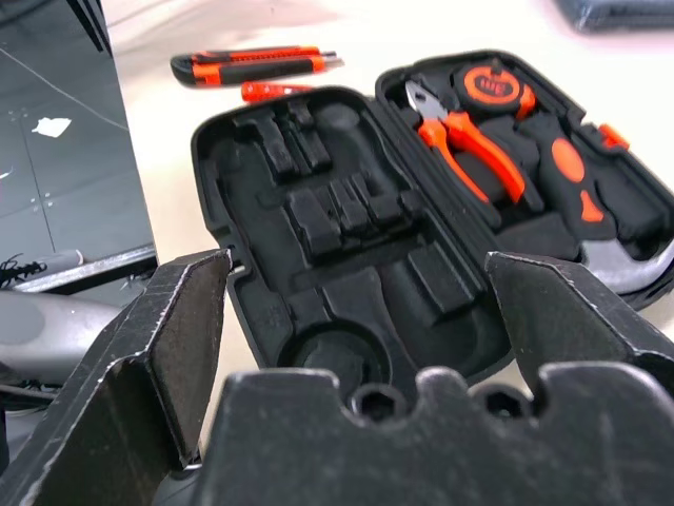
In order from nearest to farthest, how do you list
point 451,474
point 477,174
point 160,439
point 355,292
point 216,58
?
point 451,474, point 160,439, point 355,292, point 477,174, point 216,58

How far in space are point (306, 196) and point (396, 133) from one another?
85 mm

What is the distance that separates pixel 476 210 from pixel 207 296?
22.3 cm

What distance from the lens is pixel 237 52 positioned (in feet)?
1.28

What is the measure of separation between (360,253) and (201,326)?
0.20 metres

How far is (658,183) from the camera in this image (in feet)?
0.90

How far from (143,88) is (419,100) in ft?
0.82

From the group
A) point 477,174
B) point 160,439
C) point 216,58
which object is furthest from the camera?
point 216,58

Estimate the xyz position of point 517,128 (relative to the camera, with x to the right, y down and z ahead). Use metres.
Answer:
(0.143, -0.095, 0.318)

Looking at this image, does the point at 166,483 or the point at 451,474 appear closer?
the point at 451,474

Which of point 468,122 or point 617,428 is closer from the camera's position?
point 617,428

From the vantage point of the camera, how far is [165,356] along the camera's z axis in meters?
0.06

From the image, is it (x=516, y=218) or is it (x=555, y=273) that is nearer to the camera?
(x=555, y=273)

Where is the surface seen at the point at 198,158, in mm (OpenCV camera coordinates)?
(-93, -67, 295)

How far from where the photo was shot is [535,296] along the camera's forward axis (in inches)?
3.18

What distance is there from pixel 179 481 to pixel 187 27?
0.49 m

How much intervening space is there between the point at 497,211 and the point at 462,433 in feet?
0.86

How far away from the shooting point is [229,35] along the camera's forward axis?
0.43 meters

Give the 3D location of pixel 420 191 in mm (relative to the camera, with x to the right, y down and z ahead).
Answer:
(61, -42, 283)

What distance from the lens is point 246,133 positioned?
0.32 m

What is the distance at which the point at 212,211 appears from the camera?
0.890 feet

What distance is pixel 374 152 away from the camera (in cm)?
30.5

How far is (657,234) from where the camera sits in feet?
0.88
